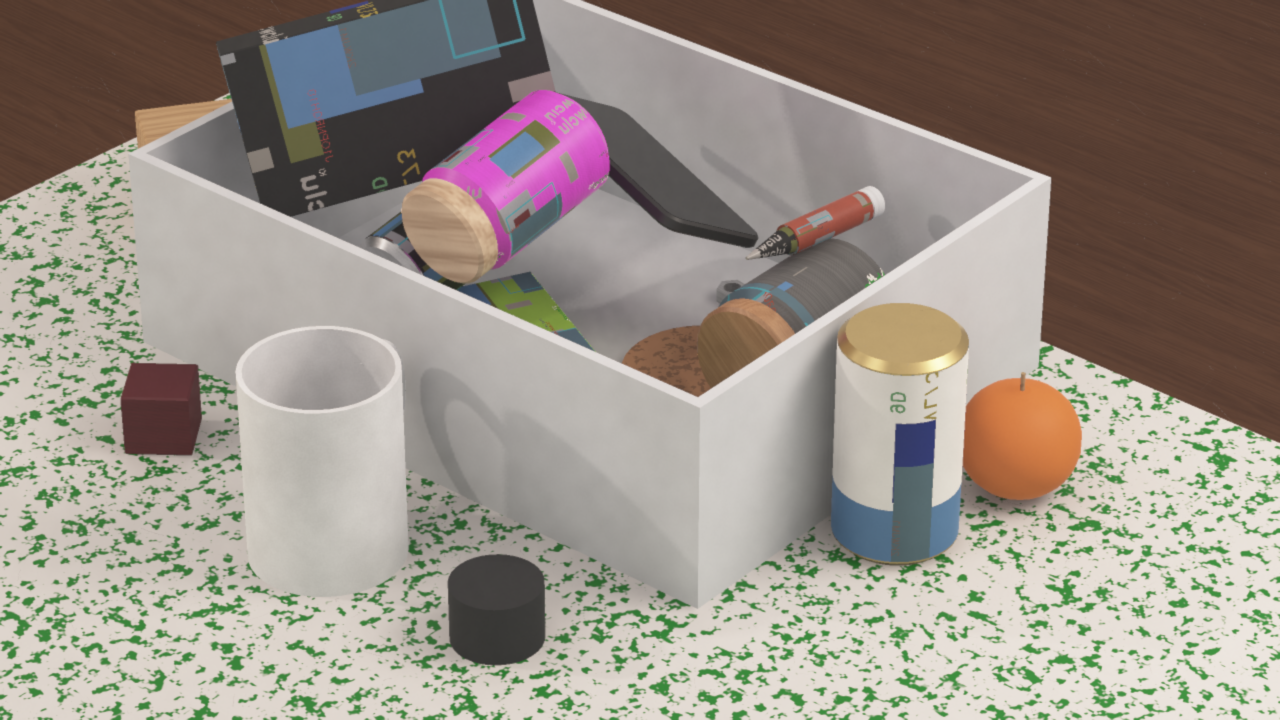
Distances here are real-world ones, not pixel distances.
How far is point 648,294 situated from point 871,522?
0.290 m

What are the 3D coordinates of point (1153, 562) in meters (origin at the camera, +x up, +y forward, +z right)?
(-0.104, 1.928, 0.263)

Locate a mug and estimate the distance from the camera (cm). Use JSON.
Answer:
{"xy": [323, 460], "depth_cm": 185.8}

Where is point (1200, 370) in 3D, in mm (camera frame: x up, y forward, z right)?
(-9, 3248, 483)

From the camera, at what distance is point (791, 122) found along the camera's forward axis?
6.976ft

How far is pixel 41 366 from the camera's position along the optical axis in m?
2.088

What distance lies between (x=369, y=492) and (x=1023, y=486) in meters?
0.341

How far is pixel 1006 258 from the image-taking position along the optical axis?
201.8 centimetres

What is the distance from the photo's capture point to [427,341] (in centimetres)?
194.6

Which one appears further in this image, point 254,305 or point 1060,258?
point 1060,258

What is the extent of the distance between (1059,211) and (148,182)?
5.185ft

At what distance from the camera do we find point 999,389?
1.959 m

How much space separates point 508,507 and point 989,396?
257 millimetres

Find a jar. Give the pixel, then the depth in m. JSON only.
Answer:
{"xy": [506, 186], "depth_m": 1.978}

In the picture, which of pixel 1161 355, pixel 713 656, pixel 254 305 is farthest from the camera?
pixel 1161 355

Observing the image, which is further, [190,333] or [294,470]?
[190,333]

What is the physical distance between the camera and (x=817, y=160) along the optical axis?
2125 mm

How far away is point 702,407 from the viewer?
183.2cm

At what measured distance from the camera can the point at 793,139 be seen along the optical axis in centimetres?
213.1
